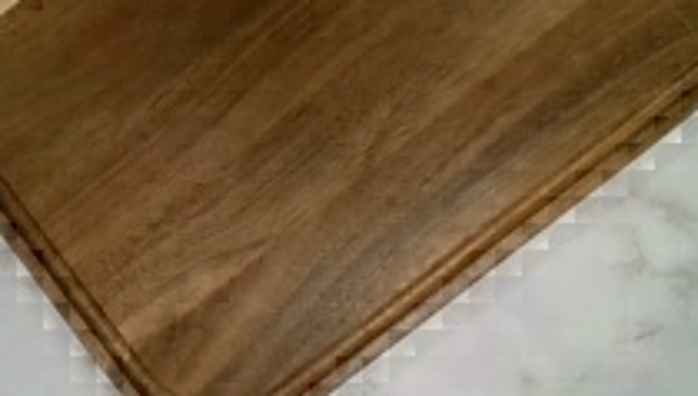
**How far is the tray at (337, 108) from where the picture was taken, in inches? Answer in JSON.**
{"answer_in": 17.8}

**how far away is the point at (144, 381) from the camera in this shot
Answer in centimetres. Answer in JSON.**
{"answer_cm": 44.8}

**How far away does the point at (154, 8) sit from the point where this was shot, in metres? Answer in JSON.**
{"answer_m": 0.454}

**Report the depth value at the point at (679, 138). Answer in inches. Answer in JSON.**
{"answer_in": 18.3}

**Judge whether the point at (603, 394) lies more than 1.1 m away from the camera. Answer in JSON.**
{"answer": false}

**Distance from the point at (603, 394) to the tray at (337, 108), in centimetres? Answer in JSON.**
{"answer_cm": 17.0}

